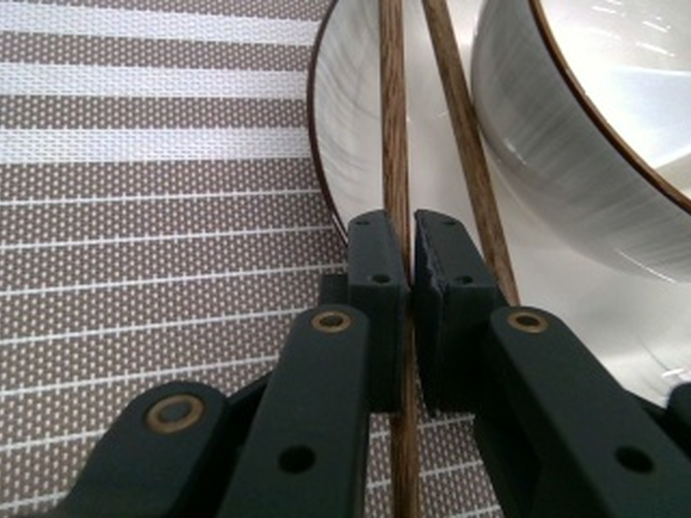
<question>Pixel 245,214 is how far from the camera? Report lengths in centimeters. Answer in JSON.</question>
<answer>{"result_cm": 14.4}</answer>
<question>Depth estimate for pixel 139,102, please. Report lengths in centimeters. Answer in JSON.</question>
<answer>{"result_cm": 14.8}</answer>
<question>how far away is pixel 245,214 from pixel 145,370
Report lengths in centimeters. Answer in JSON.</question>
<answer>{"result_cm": 5.1}</answer>
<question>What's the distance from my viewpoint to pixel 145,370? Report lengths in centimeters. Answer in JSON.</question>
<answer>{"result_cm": 12.6}</answer>
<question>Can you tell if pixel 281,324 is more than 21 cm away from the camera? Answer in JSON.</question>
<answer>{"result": false}</answer>
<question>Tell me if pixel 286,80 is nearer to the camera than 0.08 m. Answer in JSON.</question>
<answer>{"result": false}</answer>
